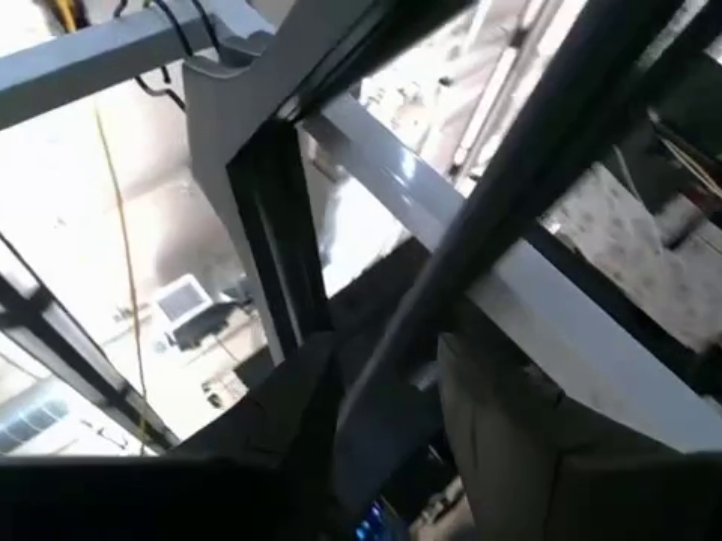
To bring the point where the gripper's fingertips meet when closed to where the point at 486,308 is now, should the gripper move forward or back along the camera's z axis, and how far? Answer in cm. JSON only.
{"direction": "forward", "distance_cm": 10.3}

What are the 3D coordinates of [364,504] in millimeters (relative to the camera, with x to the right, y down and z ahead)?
(6, 376, 781)

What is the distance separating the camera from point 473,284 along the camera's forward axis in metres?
0.210

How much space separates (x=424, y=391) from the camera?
2.994ft

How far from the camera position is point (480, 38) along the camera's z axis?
3207mm

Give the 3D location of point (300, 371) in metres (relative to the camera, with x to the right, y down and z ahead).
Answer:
(-0.010, 0.017, 0.082)

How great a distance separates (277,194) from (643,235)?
8.877 feet

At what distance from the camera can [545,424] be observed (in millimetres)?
66

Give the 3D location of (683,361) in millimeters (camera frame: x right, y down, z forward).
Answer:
(425, 120, 651)

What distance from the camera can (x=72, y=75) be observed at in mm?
238

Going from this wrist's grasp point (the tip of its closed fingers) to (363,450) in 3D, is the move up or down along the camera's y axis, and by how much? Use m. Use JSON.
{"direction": "down", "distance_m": 0.287}

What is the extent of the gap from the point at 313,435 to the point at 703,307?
2932 millimetres

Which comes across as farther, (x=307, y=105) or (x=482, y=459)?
(x=307, y=105)

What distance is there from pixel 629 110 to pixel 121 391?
256.5 cm

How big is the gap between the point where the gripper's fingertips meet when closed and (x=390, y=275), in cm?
98.5

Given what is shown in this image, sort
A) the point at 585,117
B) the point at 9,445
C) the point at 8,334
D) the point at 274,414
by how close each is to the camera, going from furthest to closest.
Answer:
the point at 9,445 → the point at 8,334 → the point at 585,117 → the point at 274,414

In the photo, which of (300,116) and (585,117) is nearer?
(585,117)

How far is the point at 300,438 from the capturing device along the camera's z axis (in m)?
0.061

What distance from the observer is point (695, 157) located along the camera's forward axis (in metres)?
1.770

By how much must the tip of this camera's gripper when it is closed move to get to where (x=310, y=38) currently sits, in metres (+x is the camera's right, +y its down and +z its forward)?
(-0.025, -0.100, 0.060)

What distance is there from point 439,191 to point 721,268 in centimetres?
263.5

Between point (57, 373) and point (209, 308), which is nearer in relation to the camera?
point (57, 373)

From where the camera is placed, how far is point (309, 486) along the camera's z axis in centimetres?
6.7

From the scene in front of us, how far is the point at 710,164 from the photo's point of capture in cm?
175.1

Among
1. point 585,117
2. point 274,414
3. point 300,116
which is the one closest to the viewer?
point 274,414

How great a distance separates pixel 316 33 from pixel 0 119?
168mm

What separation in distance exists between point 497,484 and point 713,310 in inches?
114.15
